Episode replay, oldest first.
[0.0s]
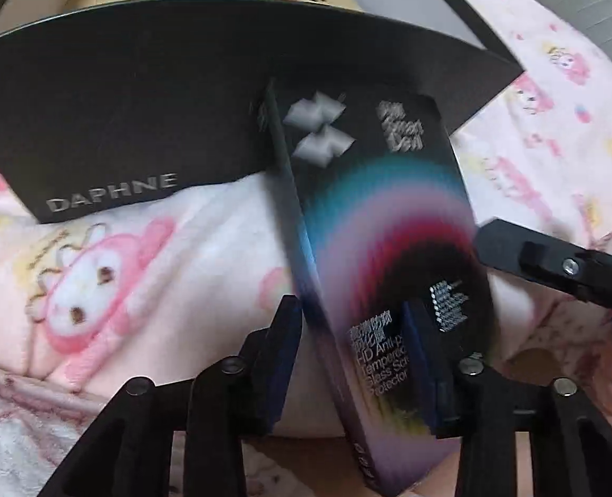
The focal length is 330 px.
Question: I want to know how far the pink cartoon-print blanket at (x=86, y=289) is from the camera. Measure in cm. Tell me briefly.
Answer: Maybe 14.5 cm.

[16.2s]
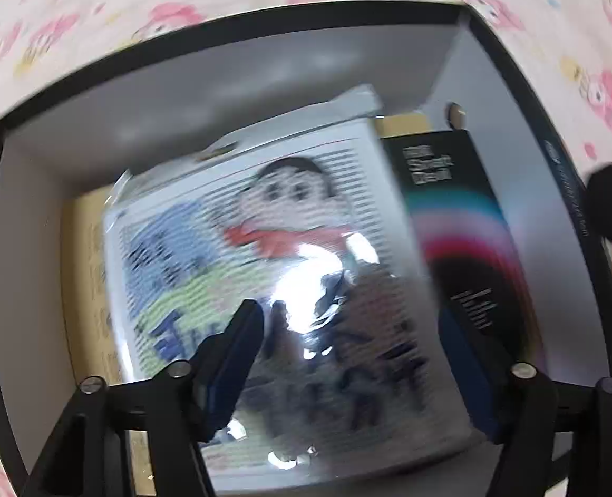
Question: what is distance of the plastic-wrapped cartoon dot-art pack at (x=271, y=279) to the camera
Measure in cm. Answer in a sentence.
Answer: Its depth is about 15.5 cm.

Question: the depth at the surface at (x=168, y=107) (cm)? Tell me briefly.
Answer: About 16.5 cm from the camera.

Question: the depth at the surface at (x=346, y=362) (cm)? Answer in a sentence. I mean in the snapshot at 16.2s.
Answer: I'd estimate 14.7 cm.

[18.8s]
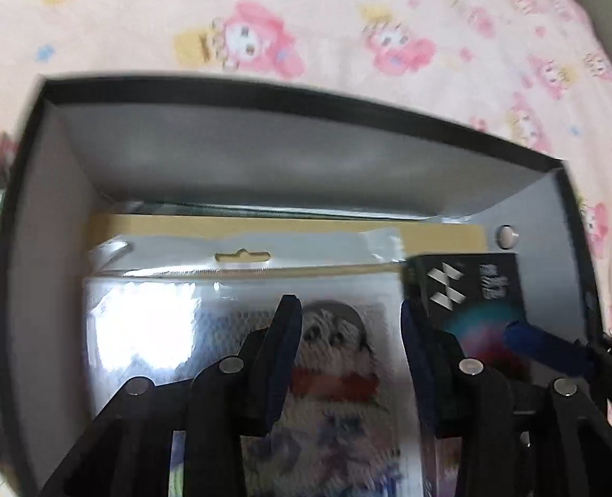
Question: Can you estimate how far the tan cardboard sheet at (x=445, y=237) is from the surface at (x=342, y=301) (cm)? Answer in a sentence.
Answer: I'd say 9.2 cm.

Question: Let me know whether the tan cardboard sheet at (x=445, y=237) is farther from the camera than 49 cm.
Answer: No

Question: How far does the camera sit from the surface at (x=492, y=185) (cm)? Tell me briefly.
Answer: Roughly 19.0 cm from the viewpoint.

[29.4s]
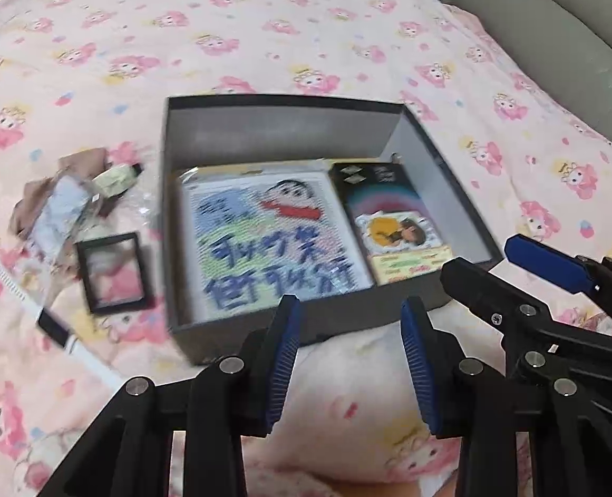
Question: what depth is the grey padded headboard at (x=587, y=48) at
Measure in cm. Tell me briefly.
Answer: Approximately 49.1 cm.

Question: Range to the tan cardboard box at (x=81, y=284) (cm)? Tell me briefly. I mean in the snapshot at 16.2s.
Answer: Depth: 17.8 cm.

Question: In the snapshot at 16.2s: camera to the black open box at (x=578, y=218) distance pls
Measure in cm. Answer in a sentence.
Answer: It's roughly 10.2 cm from the lens.

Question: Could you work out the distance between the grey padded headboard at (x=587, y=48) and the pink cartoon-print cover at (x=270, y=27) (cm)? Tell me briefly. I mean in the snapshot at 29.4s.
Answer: Roughly 83.2 cm.

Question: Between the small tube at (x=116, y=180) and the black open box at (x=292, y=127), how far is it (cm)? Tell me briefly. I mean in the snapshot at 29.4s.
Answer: approx 21.2 cm

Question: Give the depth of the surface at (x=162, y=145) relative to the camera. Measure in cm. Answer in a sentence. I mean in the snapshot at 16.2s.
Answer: The camera is 19.1 cm from the surface at (x=162, y=145).

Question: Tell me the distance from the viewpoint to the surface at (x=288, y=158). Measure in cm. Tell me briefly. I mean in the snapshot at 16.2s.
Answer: Close to 16.3 cm.

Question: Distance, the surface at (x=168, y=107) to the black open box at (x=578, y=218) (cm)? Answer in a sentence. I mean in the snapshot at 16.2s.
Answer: That's roughly 21.8 cm.

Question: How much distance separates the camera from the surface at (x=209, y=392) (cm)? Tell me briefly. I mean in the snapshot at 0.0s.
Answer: Maybe 8.8 cm.

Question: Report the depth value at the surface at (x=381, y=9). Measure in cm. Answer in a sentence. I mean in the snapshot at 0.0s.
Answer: That's 24.2 cm.

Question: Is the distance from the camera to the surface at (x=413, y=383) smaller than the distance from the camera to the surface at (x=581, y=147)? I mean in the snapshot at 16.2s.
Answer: Yes

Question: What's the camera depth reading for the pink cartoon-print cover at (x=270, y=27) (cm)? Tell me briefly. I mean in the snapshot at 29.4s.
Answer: Looks like 54.8 cm.

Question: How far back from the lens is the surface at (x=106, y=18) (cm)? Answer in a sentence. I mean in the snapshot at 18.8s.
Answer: It's about 17.0 cm away.

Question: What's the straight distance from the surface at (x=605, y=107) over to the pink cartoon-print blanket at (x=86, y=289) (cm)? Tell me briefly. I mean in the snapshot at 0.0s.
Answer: Around 60.4 cm, point to point.

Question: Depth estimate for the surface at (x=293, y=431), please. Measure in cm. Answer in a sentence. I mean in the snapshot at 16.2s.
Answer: That's 14.3 cm.

